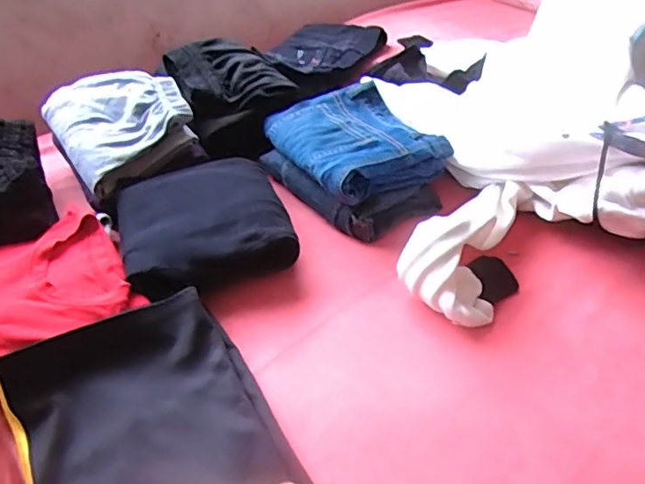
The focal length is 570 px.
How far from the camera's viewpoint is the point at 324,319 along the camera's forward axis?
70.3cm

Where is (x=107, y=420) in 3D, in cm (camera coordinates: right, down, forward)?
(-21.9, 18.2, 57.7)

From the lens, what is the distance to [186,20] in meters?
1.300

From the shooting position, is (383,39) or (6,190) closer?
(6,190)

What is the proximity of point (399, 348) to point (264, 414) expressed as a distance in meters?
0.174

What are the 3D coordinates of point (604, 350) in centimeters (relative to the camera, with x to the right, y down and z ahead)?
(31.2, 12.0, 63.3)

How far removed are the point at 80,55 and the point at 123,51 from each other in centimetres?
9.1

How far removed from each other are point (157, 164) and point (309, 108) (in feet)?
0.829

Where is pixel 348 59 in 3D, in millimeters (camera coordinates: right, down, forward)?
(51, -363, 1131)

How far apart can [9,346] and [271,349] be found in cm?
28.2

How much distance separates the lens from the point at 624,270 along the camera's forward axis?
732 mm

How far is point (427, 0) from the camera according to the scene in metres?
1.541

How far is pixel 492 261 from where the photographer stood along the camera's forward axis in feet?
2.462

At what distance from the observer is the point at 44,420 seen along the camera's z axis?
22.99 inches

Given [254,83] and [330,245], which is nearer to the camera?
[330,245]

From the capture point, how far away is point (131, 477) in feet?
1.796

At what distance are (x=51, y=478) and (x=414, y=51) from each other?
0.959 m

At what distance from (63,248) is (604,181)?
0.683 m

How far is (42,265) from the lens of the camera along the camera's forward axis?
0.693 metres

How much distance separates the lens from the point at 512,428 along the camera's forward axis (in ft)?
1.862

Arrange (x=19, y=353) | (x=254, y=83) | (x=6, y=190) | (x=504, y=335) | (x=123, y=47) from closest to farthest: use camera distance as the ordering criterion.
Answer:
(x=19, y=353)
(x=504, y=335)
(x=6, y=190)
(x=254, y=83)
(x=123, y=47)

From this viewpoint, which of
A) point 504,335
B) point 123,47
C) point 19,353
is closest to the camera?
point 19,353

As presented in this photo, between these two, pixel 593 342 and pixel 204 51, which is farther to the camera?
pixel 204 51
